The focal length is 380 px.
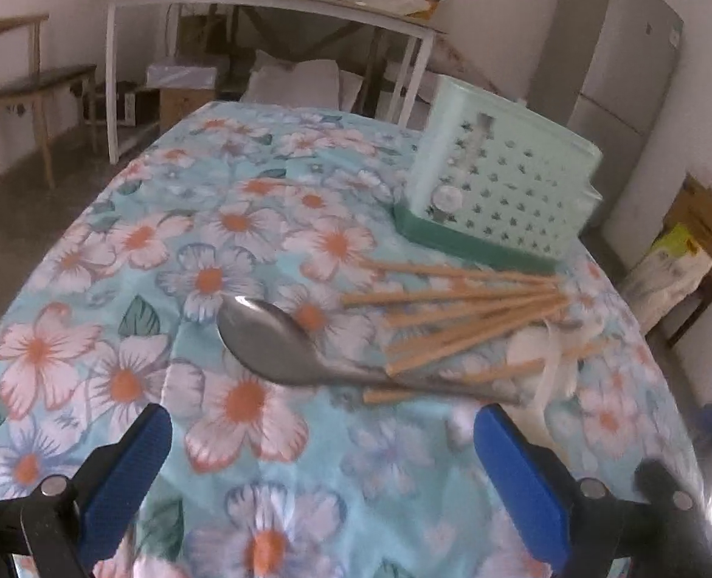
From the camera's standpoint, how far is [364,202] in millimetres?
337

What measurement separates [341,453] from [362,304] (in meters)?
0.100

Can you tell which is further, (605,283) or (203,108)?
(203,108)

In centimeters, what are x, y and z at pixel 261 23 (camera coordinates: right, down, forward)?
(-48.0, -148.8, 164.3)

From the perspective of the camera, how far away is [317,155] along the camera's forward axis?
38.5 centimetres

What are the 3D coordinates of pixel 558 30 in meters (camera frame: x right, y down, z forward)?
(1.280, -1.575, 1.623)

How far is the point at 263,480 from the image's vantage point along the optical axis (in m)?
0.142

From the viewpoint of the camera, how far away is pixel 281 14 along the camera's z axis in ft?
5.365

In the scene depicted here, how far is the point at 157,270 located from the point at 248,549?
166 mm

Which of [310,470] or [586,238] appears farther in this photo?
[586,238]

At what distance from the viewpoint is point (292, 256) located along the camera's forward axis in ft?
0.821

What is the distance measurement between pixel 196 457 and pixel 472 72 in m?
2.395

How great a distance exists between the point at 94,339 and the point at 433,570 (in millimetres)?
202

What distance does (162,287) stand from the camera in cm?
19.7

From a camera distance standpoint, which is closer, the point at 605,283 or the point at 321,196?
the point at 321,196

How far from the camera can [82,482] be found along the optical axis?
5.6cm

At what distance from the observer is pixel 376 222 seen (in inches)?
12.53

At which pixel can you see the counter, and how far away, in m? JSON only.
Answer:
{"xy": [87, 239], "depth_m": 0.219}
